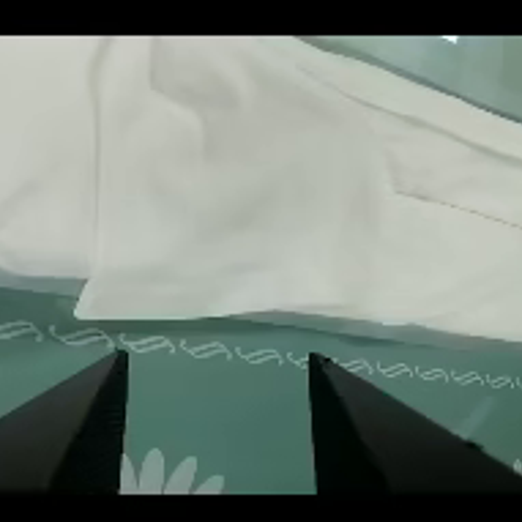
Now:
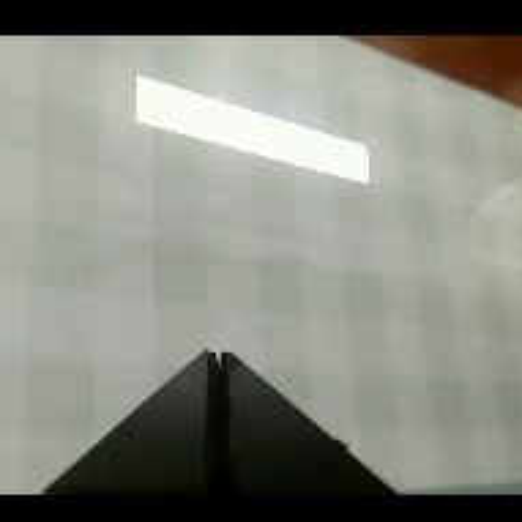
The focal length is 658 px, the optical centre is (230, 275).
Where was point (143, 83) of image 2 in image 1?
out of view
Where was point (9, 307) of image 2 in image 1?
[174, 128]
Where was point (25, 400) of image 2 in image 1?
[180, 224]
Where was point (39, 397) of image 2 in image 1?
[192, 224]
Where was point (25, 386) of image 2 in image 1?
[181, 211]
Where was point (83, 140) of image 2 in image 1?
out of view
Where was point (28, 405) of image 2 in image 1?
[181, 230]
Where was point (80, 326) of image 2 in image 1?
[237, 159]
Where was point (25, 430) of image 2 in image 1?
[177, 253]
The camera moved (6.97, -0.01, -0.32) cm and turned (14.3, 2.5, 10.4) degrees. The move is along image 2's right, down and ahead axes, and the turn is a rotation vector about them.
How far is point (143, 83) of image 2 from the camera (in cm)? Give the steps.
Same point in image 1: out of view, so can't triangulate
Depth ~ 44.2 cm
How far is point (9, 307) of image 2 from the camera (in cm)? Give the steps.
Same point in image 1: (174, 128)
Lens distortion: small
Corrected for the turn = (174, 128) rotated by (-14.3, -2.5, -10.4) degrees = (136, 308)
Parallax in x = 136 - 9 = 127 px
Pixels from centre = 136 - 230 = -94 px
Depth = (focal length * move right - pixels from centre * move ahead) / parallax = (658 * 6.97 - (-94) * (-0.32)) / 127 = (4586.26 - 30.08) / 127 = 4556.18 / 127 = 35.9 cm
